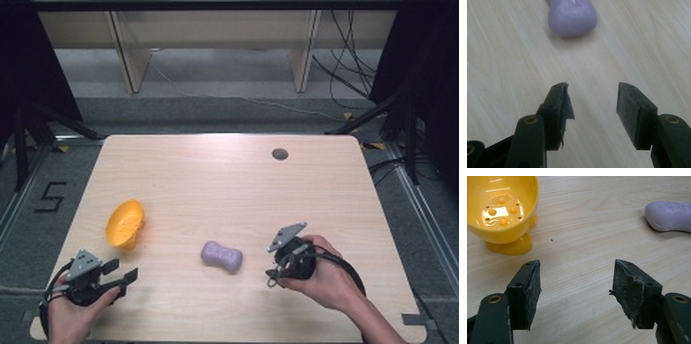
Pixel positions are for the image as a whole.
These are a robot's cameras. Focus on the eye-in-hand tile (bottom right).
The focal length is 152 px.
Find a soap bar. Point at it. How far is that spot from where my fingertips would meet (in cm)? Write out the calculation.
Where the fingertips would meet: at (578, 268), depth ≈ 11.2 cm
Soap bar: at (680, 216), depth ≈ 20.2 cm
Forward = object depth - fingertip depth = 20.2 - 11.2 = 9.0 cm
Right of the fingertips ≈ 14.5 cm
Down from the fingertips ≈ -6.5 cm
Straight-line distance = √(forward² + right² + down²) = √(9.0² + 14.5² + (-6.5)²) = 18.3 cm
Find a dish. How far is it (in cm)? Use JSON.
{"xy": [500, 211], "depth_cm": 16.1}
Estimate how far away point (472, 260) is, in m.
0.15
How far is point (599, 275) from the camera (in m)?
0.16
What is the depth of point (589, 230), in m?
0.20
